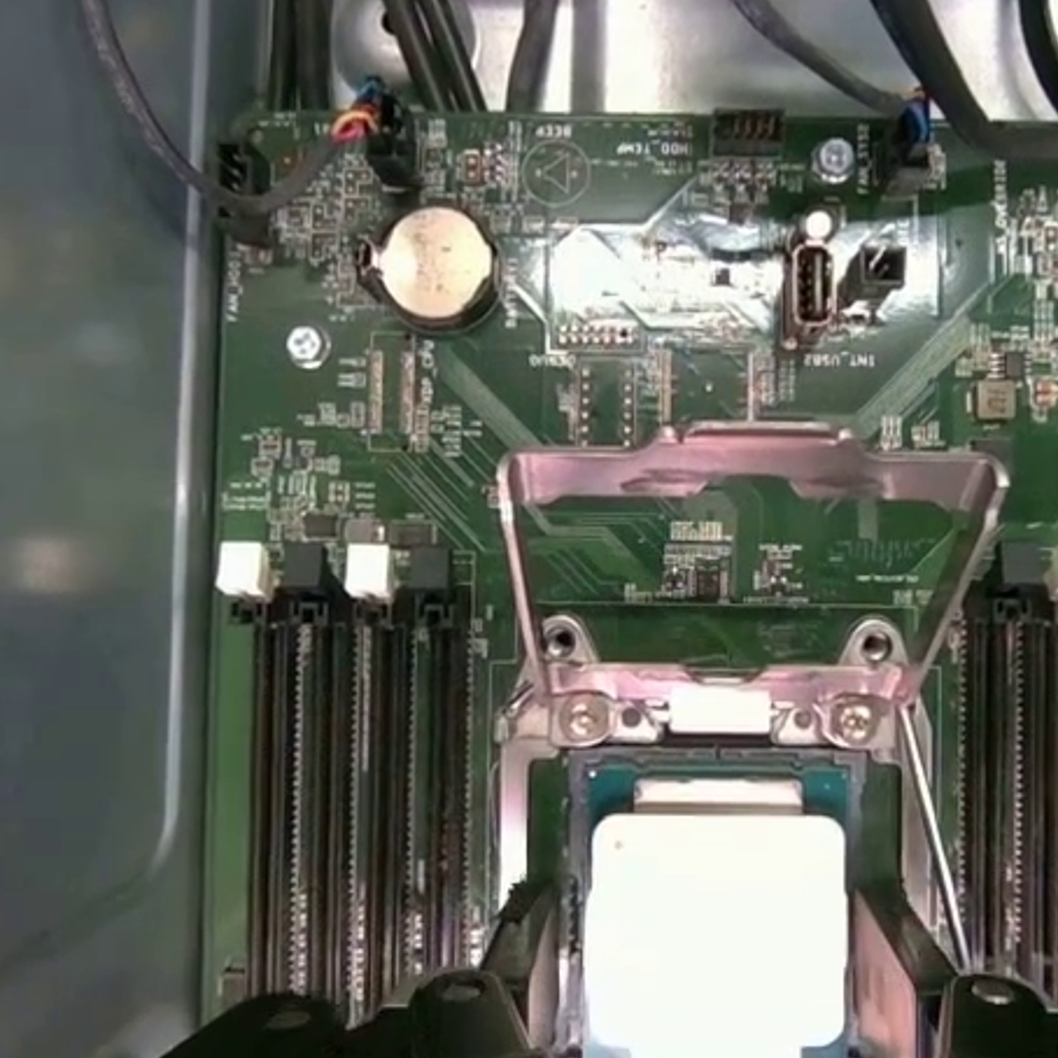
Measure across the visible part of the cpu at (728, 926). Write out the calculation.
Real size ≈ 4.4 cm
Edge pixels: (583, 926), (849, 926)
Size in pixels = 849 - 583 = 266 px
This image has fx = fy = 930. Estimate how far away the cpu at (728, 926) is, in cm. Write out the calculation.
Depth = focal length * real size / size in pixels = 930 * 4.4 / 266 = 15.4 cm
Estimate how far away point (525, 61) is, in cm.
18.2
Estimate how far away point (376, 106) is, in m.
0.150
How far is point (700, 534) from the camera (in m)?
0.166
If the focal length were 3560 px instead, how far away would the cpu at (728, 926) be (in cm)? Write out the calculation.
Depth = focal length * real size / size in pixels = 3560 * 4.4 / 266 = 58.9 cm
